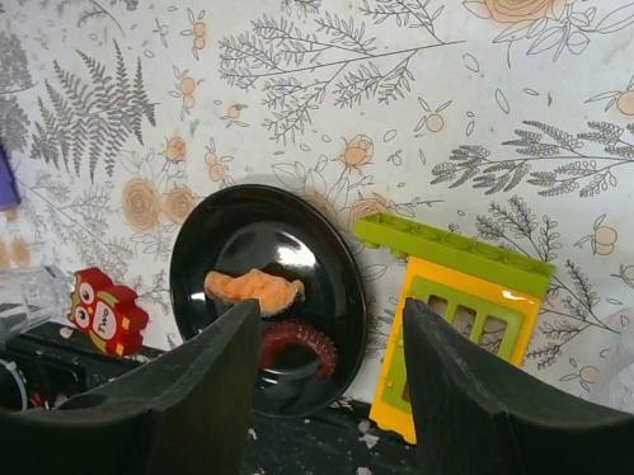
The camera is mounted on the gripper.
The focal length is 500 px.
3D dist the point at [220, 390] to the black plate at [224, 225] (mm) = 229
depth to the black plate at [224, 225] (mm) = 320
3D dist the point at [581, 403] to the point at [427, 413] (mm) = 41
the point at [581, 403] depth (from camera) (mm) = 72
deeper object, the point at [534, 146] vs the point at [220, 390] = point at [534, 146]
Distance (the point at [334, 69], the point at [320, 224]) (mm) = 87
